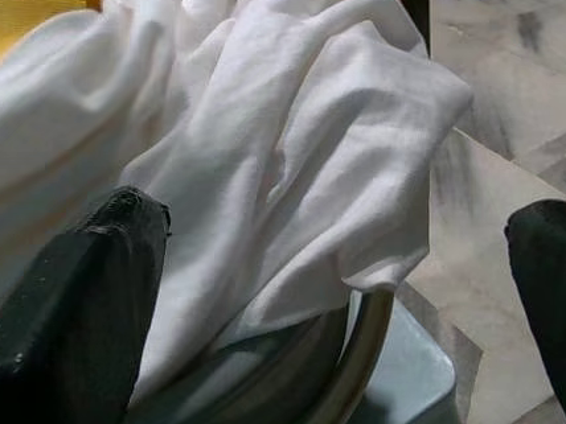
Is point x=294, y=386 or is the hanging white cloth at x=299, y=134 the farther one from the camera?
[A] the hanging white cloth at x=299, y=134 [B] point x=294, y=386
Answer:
B
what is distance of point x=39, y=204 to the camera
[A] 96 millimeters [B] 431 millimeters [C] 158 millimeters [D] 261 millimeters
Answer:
C
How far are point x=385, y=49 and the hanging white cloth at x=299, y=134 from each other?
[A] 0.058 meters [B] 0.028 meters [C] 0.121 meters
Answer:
A
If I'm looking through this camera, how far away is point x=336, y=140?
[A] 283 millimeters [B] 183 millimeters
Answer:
B
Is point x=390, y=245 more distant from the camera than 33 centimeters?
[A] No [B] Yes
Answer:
A
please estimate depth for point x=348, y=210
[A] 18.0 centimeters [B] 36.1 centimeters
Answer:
A
